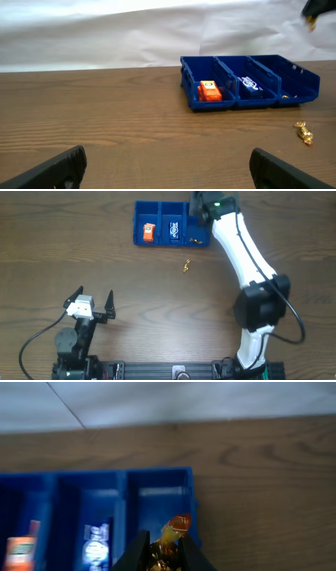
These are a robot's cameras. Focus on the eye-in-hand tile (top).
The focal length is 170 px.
In camera coordinates, point (78, 76) has a depth of 21.6 inches.
Of the two, point (157, 174) and the white sheet seen at (105, 37), the farther is the white sheet seen at (105, 37).
The range from the camera to point (288, 25) is 23.4 inches.
Relative to the camera, point (276, 123) sits at a depth of 14.5 inches.
In this image, the depth of point (77, 114) is roughly 15.2 inches.
Checking point (100, 166) against point (67, 123), the one with less depth is point (100, 166).
Measured in 3D, the distance from point (77, 114) to the white sheet seen at (105, 37) is 10.9 inches.
